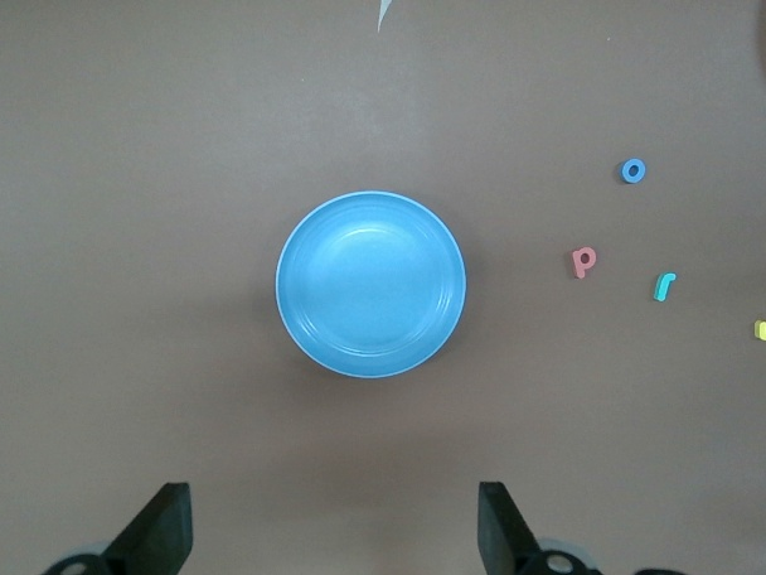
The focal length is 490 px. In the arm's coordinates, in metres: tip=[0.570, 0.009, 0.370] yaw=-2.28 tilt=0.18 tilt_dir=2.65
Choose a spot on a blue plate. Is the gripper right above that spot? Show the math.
Blue plate: at (369, 274)
Spot straight below the gripper: (342, 277)
Error right in the image ≈ 0.029 m
Error up in the image ≈ 0.003 m
Image right, in the arm's axes = (cos(yaw), sin(yaw)) = (cos(-2.28), sin(-2.28)) = (-0.651, -0.759)
Image up, in the arm's axes = (-sin(yaw), cos(yaw)) = (0.759, -0.651)
Move = error right × image right + error up × image up = 0.029 × (-0.651, -0.759) + 0.003 × (0.759, -0.651) = (-0.017, -0.024) m
New position = tip + move = (0.570, 0.009) + (-0.017, -0.024) = (0.553, -0.015) m
Length of the move = √((-0.017)² + (-0.024)²) = 0.029 m
Lined up (within 0.02 m)? 0.029 ≥ 0.02, so no
